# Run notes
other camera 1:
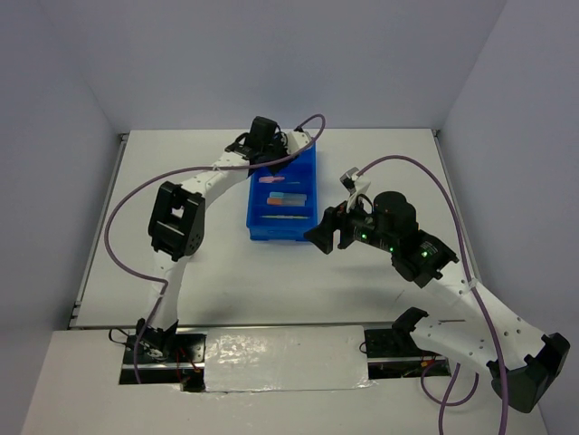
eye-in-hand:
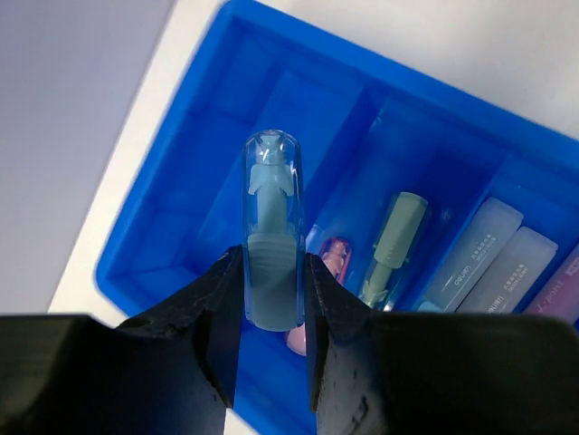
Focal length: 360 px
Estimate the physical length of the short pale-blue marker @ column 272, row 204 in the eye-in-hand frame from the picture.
8.1 cm.
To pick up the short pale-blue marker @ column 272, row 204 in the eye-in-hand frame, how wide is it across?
2.4 cm.
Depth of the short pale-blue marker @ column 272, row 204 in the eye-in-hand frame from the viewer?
13.5 cm.
